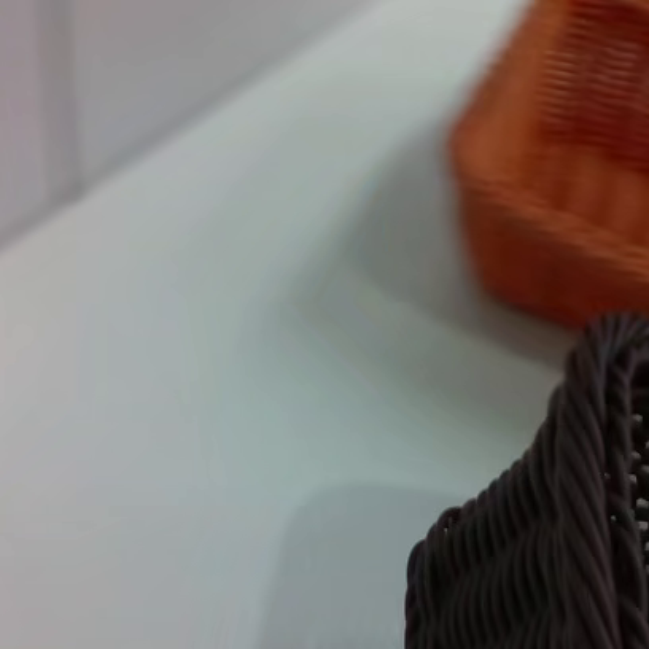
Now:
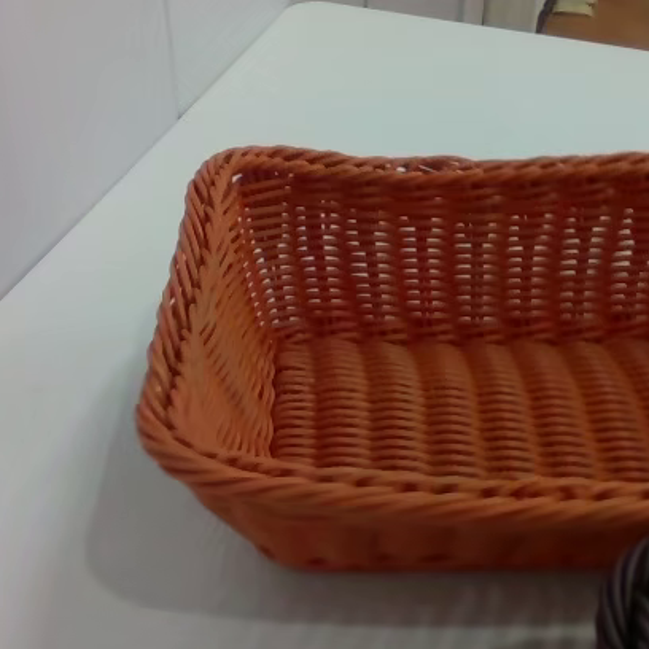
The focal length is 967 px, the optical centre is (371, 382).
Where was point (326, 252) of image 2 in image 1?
[614, 75]
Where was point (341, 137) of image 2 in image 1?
out of view
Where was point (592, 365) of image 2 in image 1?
out of view
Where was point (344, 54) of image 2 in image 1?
out of view
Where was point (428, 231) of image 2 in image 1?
out of view
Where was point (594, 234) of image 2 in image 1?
out of view
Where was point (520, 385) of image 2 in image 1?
out of view
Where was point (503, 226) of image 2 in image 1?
out of view
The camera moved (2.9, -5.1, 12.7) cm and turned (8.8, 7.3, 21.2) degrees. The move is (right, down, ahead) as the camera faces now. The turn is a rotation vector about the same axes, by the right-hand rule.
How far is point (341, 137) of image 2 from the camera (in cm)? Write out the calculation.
Same point in image 1: out of view, so can't triangulate
Estimated depth ≈ 62.7 cm
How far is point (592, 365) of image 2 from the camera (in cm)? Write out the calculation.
Same point in image 1: out of view, so can't triangulate
Estimated depth ≈ 46.1 cm
